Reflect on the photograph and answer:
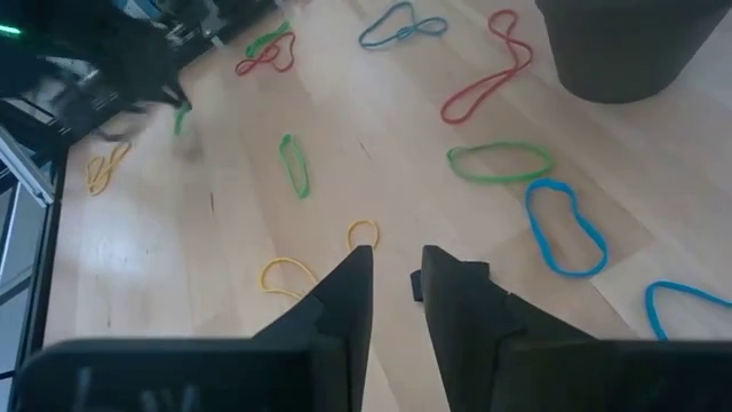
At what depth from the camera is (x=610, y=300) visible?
8.49 inches

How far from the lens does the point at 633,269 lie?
218mm

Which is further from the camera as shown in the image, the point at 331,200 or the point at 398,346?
the point at 331,200

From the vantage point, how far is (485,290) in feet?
0.25

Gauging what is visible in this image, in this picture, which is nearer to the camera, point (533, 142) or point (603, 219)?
point (603, 219)

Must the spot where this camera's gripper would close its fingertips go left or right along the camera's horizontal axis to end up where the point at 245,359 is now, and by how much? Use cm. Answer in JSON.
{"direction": "left", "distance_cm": 2.2}

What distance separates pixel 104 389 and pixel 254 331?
0.28 m

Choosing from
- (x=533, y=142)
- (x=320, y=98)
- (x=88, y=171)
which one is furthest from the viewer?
(x=88, y=171)

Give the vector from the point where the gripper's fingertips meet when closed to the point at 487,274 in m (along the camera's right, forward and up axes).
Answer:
(0.067, 0.129, -0.026)

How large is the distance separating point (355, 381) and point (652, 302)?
21.1cm

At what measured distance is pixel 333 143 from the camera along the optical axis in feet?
1.19

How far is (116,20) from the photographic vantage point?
0.32m

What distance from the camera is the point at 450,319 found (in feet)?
0.28

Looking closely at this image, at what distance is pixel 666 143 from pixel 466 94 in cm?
14.9

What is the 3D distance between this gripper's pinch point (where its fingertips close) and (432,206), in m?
0.18

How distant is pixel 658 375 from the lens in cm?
3.5

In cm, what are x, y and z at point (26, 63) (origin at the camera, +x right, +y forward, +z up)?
(-24.7, 27.0, 10.2)

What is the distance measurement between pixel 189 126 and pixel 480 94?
357mm

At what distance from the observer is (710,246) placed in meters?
0.21

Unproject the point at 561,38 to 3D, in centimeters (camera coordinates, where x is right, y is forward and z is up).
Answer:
(12.9, 24.5, 11.0)

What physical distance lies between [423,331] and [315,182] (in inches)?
6.59

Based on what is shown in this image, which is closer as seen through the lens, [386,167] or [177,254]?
[386,167]

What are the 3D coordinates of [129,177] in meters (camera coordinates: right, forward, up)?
(-0.299, 0.471, 0.034)

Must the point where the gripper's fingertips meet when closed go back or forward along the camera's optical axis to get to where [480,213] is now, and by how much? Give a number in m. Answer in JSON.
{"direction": "forward", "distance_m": 0.162}

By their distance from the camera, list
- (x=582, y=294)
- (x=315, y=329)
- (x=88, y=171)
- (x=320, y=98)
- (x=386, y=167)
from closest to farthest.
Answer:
(x=315, y=329), (x=582, y=294), (x=386, y=167), (x=320, y=98), (x=88, y=171)

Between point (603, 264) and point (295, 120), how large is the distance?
306 millimetres

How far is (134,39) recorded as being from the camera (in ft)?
1.07
